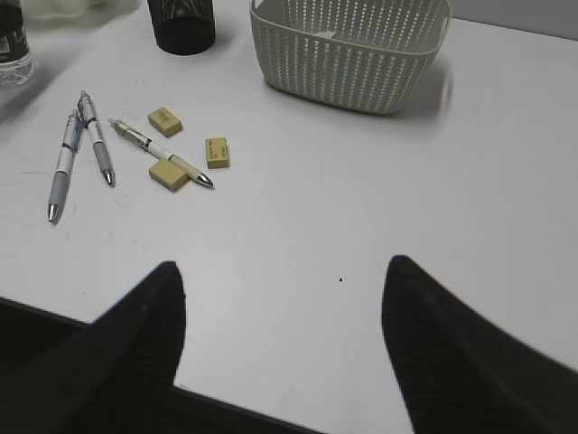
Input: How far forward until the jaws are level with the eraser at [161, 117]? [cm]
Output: 37.3cm along the approach axis.
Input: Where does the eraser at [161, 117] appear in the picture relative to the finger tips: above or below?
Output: In the picture, the eraser at [161, 117] is above the finger tips.
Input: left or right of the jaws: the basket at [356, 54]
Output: Hmm, right.
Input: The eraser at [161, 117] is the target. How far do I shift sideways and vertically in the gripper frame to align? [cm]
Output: The gripper should go 12.7cm to the left and 4.3cm down.
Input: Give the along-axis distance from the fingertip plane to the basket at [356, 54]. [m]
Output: About 0.359m along the axis.
